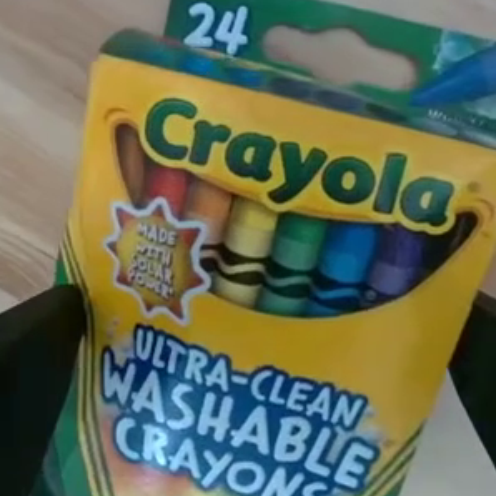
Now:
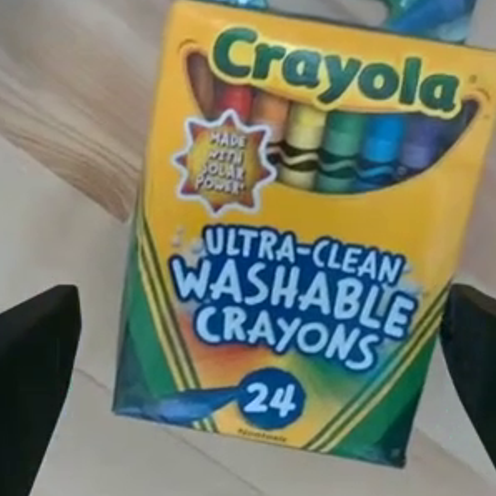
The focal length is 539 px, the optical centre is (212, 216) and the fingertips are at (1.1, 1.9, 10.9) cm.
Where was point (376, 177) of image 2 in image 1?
[337, 300]
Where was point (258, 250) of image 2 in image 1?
[185, 370]
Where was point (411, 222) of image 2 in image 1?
[378, 358]
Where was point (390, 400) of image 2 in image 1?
out of view
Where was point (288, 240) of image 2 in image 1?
[221, 365]
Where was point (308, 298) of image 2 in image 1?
[243, 434]
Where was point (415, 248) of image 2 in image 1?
[379, 390]
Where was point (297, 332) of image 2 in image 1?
[227, 468]
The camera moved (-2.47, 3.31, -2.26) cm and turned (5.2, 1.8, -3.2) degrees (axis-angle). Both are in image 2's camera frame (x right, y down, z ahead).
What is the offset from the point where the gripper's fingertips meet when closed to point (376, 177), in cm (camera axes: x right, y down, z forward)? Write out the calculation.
Same point in image 1: (337, 300)
Lens distortion: small
With the camera's turn undone = (337, 300) rotated by (-5.2, -1.8, 3.2) degrees = (315, 357)
Shift in y = 357 - 177 = 180 px
Pixels from centre = 357 - 216 = 141 px
Depth = (focal length * move down - pixels from centre * move ahead) / shift = (539 * 3.31 - 141 * (-2.26)) / 180 = (1784.09 - (-318.66)) / 180 = 2102.75 / 180 = 11.7 cm
Right of the camera = (x - centre x) * depth / focal length = (376 - 212) * 11.7 / 539 = 3.6 cm
Down from the camera = (y - centre y) * depth / focal length = (177 - 216) * 11.7 / 539 = -0.8 cm
Offset = (right, down, depth) - fingertips = (3.6, -0.8, 11.7) - (1.1, 1.9, 10.9) = (2.5, -2.7, 0.8) cm
Between the fingers? no
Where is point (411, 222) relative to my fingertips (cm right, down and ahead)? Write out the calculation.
Same point in image 1: (378, 358)
Lens distortion: small
With the camera's turn undone = (378, 358) rotated by (-5.2, -1.8, 3.2) degrees = (355, 419)
Shift in y = 419 - 222 = 197 px
Pixels from centre = 419 - 216 = 203 px
Depth = (focal length * move down - pixels from centre * move ahead) / shift = (539 * 3.31 - 203 * (-2.26)) / 197 = (1784.09 - (-458.78)) / 197 = 2242.87 / 197 = 11.4 cm
Right of the camera = (x - centre x) * depth / focal length = (411 - 212) * 11.4 / 539 = 4.2 cm
Down from the camera = (y - centre y) * depth / focal length = (222 - 216) * 11.4 / 539 = 0.1 cm
Offset = (right, down, depth) - fingertips = (4.2, 0.1, 11.4) - (1.1, 1.9, 10.9) = (3.1, -1.8, 0.5) cm
Between the fingers? maybe
